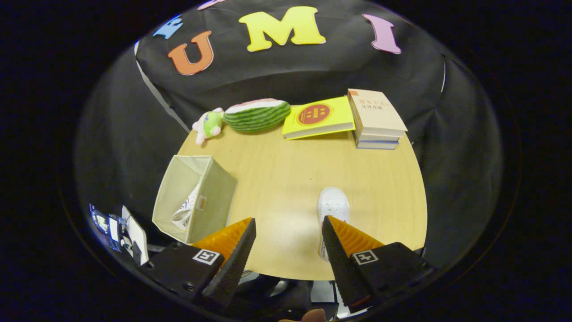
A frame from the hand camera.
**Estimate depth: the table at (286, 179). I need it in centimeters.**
46.5 cm

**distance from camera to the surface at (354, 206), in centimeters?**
37.5 cm

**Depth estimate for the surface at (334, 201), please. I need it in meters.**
0.352 m

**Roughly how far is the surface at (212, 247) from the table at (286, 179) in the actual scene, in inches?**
15.3 in

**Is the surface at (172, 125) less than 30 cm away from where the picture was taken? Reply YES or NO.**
NO

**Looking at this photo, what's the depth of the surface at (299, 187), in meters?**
0.441 m

